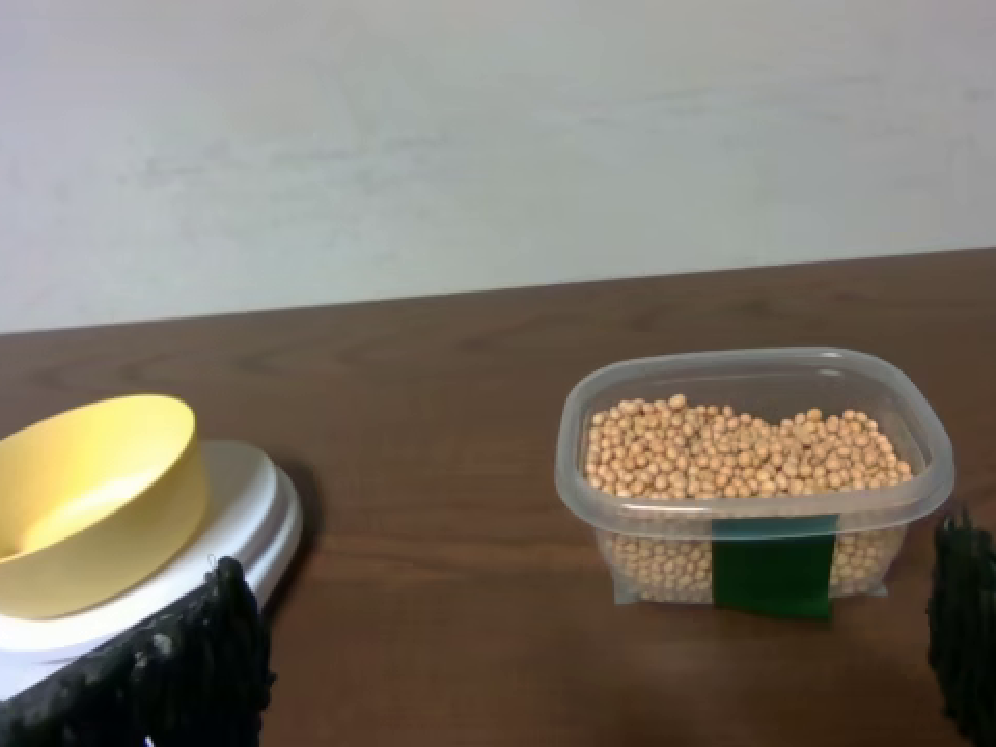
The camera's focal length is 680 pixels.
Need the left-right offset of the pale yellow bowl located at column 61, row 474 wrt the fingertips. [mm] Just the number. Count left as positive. 263
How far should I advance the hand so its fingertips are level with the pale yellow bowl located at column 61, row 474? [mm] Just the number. 214
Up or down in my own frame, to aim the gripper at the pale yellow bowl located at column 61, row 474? down
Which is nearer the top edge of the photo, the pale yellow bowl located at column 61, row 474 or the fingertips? the pale yellow bowl located at column 61, row 474
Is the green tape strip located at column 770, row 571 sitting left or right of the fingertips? right
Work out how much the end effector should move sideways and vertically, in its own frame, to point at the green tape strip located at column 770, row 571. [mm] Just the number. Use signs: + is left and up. (-79, -116)
